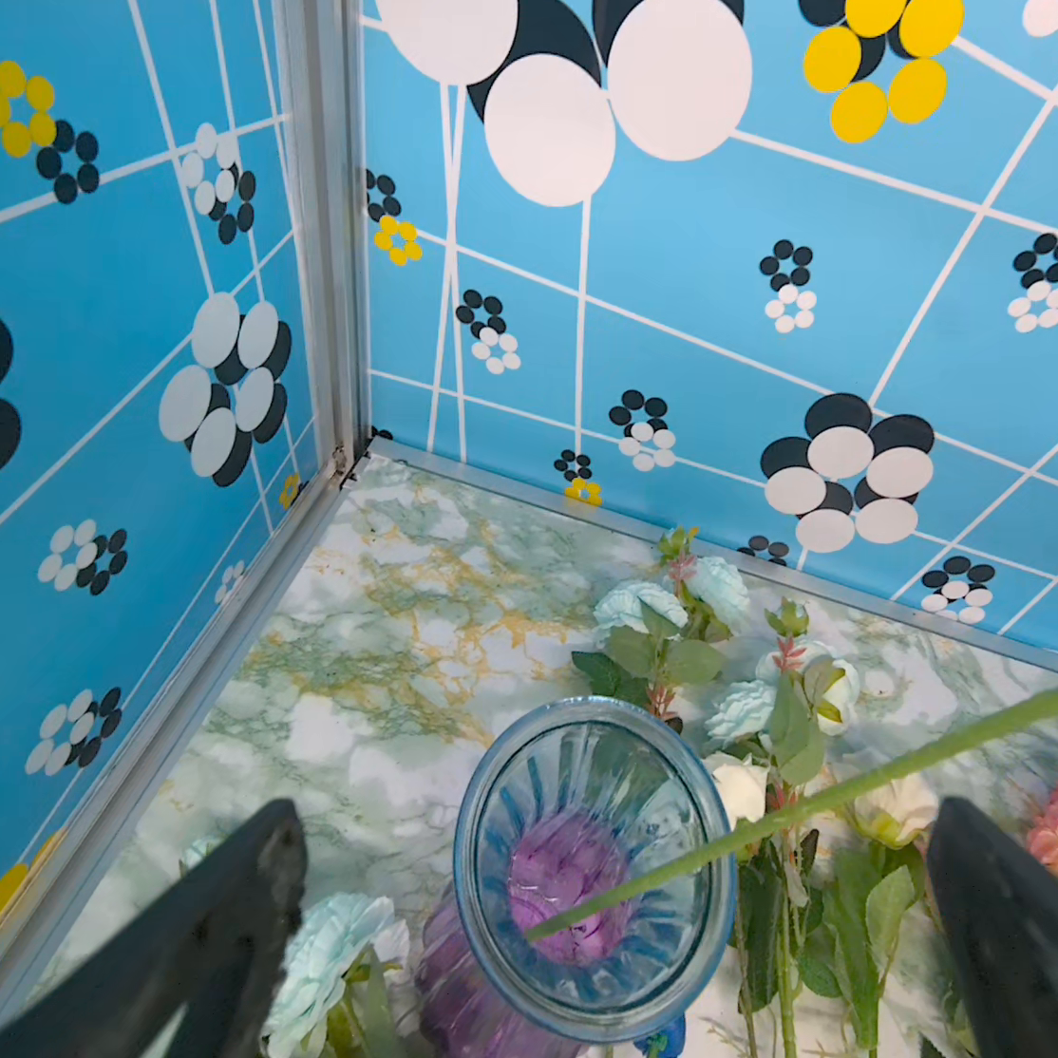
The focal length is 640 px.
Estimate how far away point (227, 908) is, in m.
0.08
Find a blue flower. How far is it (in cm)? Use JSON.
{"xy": [620, 606], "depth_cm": 50.3}
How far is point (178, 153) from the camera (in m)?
0.34
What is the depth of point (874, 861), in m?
0.46
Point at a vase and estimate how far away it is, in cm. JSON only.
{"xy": [589, 800], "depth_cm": 26.7}
